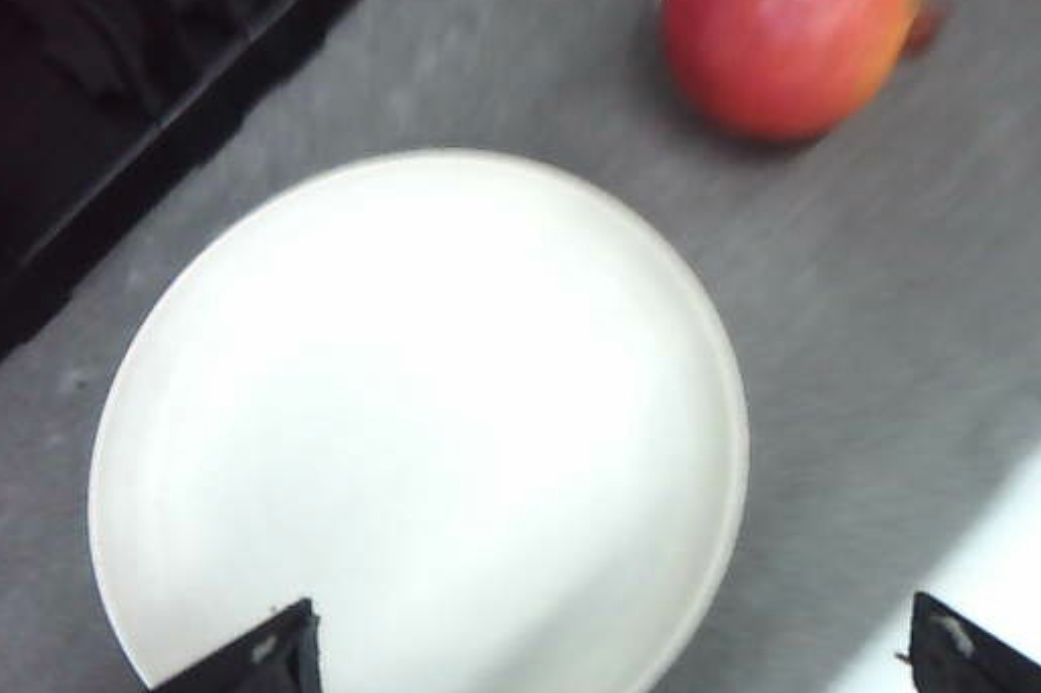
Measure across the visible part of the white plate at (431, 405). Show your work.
Actual size ≈ 20.5 cm
Opposite edges: (168, 293), (680, 650)
Size in the image = sqrt((680 - 168)^2 + (650 - 293)^2) = 624 px
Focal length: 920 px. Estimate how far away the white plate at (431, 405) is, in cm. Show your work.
Depth = focal length * actual size / size in the image = 920 * 20.5 / 624 = 30.2 cm
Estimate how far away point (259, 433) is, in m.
0.313
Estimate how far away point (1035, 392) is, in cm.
30.1
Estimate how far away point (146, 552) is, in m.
0.294
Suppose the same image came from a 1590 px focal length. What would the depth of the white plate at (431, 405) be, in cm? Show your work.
Depth = focal length * actual size / size in the image = 1590 * 20.5 / 624 = 52.2 cm
